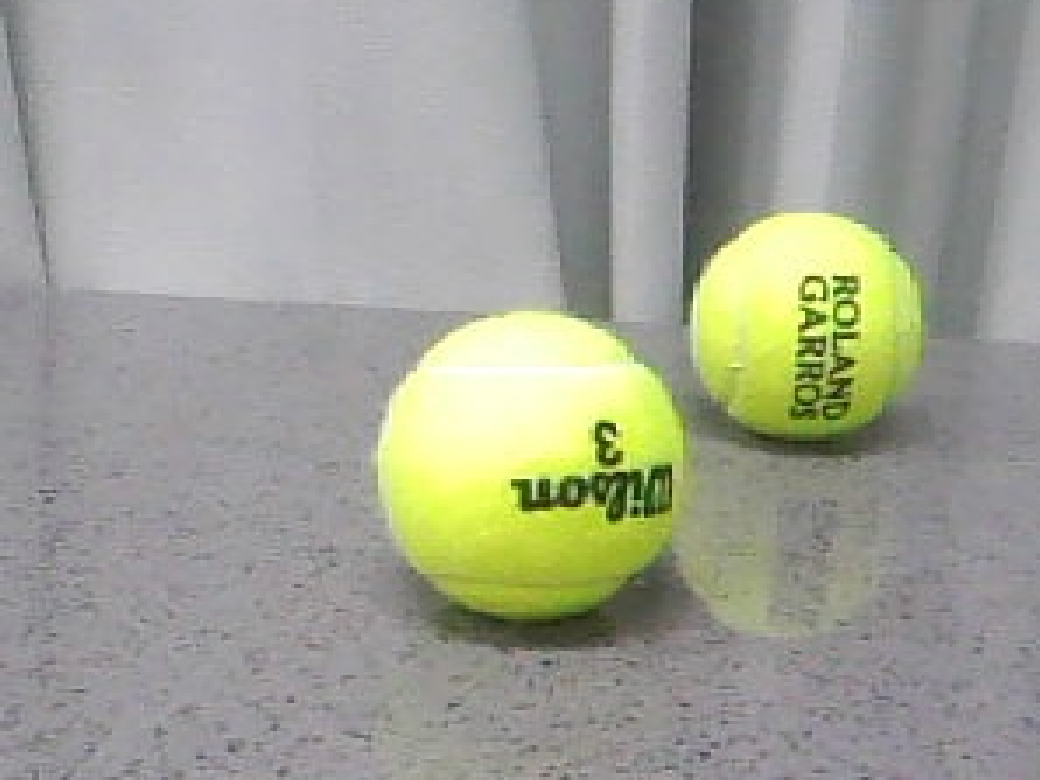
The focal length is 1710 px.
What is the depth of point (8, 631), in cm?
37.6
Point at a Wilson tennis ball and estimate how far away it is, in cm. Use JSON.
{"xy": [534, 438], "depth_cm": 35.2}
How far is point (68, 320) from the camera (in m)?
0.62
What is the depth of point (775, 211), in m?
0.65
